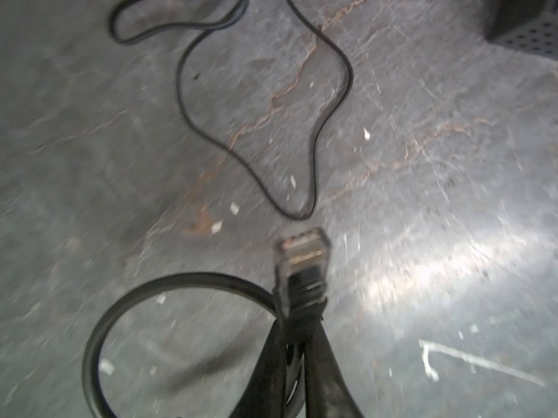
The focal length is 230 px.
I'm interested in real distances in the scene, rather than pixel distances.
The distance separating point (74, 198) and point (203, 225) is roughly 2.9 inches.
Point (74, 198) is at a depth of 5.4 inches.
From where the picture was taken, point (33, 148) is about 5.2 inches away.
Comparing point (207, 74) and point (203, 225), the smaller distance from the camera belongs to point (207, 74).
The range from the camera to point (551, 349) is 4.5 inches.
